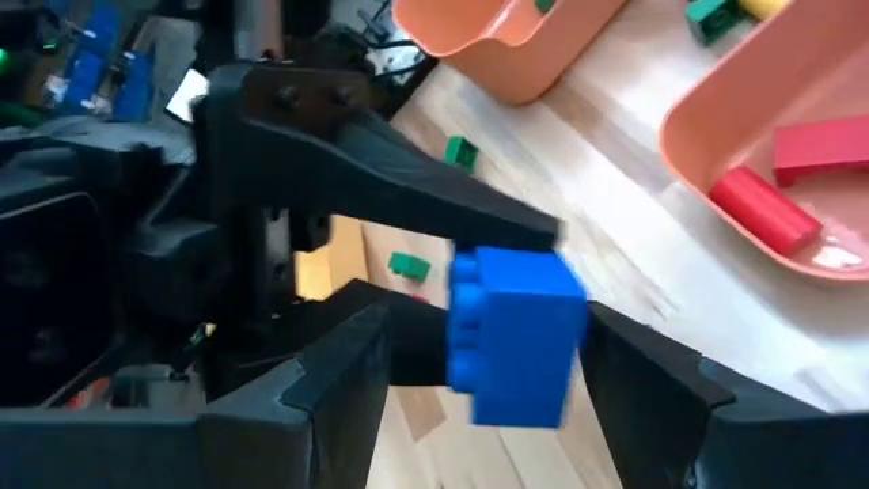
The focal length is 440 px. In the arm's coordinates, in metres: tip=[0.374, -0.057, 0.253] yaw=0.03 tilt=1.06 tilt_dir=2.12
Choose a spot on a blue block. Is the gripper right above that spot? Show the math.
Blue block: at (523, 333)
Spot straight below the gripper: (721, 422)
Offset right in the picture ≈ 0.019 m, ignoring height (the point only appears left of the landing spot because of the viewpoint)
Offset up in the picture ≈ -0.011 m, ignoring height (the point only appears above the landing spot because of the viewpoint)
Picture right, in the arm's axes = (cos(yaw), sin(yaw)) = (cos(0.03), sin(0.03)) = (1.000, 0.030)
Picture up, in the arm's axes = (-sin(yaw), cos(yaw)) = (-0.030, 1.000)
Move = offset right × picture right + offset up × picture up = 0.019 × (1.000, 0.030) + (-0.011) × (-0.030, 1.000) = (0.019, -0.010) m
New position = tip + move = (0.374, -0.057) + (0.019, -0.010) = (0.393, -0.067) m
Distance to move = √(0.019² + (-0.010)²) = 0.021 m
Lined up (within 0.02 m)? 0.021 ≥ 0.02, so no
